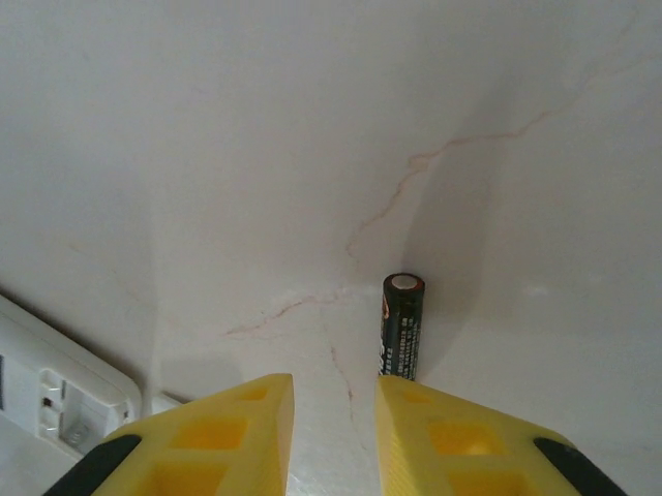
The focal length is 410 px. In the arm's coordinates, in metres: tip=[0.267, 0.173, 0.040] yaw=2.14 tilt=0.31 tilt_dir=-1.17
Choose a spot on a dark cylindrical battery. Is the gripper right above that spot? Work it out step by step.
Dark cylindrical battery: at (403, 326)
Where the gripper would land: (361, 331)
Error right in the picture ≈ 0.013 m
Error up in the picture ≈ 0.011 m
Picture right, in the arm's axes = (cos(yaw), sin(yaw)) = (cos(2.14), sin(2.14)) = (-0.539, 0.842)
Picture up, in the arm's axes = (-sin(yaw), cos(yaw)) = (-0.842, -0.539)
Move = error right · picture right + error up · picture up = 0.013 · (-0.539, 0.842) + 0.011 · (-0.842, -0.539) = (-0.016, 0.005) m
New position = tip + move = (0.267, 0.173) + (-0.016, 0.005) = (0.251, 0.178) m
Length of the move = √((-0.016)² + 0.005²) = 0.017 m
Lined up (within 0.02 m)? 0.017 < 0.02, so yes
